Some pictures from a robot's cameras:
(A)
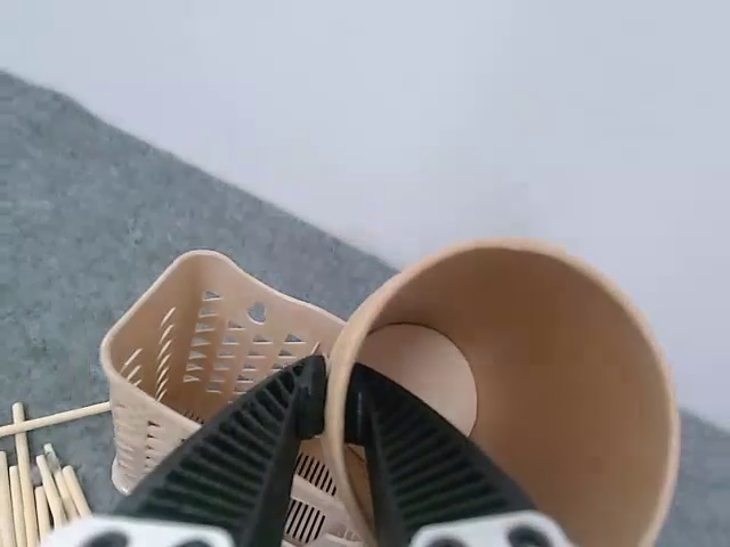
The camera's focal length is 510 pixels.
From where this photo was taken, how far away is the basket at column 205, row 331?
11.1 inches
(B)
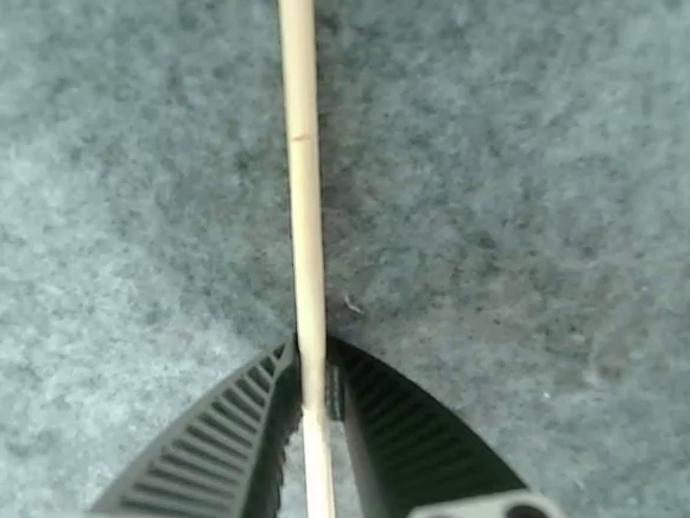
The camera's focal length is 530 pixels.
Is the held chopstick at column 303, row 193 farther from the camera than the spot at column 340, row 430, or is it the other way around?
the spot at column 340, row 430
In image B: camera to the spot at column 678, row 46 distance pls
3.8 inches
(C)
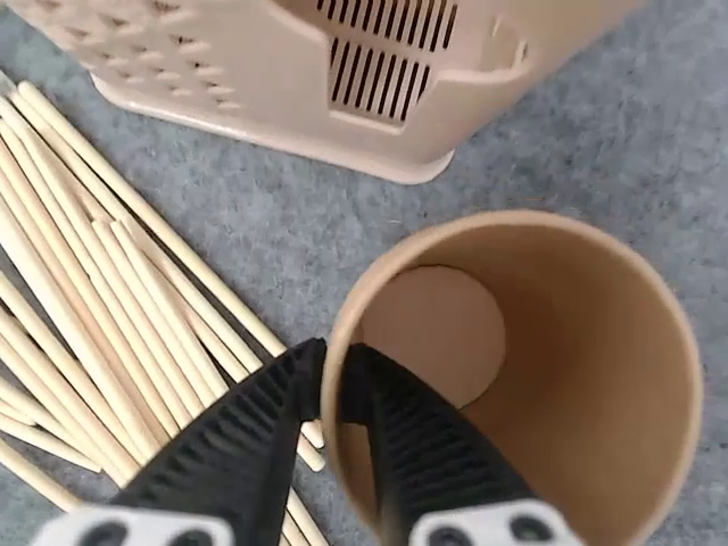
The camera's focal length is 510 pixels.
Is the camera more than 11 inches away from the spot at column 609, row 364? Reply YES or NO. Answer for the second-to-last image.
NO
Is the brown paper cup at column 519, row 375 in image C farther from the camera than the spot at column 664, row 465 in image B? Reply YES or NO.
YES
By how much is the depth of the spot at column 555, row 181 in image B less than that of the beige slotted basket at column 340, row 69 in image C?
3.5 inches
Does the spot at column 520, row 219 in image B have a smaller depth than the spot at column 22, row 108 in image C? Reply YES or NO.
YES
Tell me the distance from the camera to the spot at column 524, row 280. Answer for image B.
4.6 inches
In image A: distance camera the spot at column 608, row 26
12.9 inches
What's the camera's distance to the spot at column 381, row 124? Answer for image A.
16.2 inches
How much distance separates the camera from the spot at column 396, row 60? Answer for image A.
14.7 inches
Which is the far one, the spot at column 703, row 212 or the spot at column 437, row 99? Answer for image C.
the spot at column 703, row 212
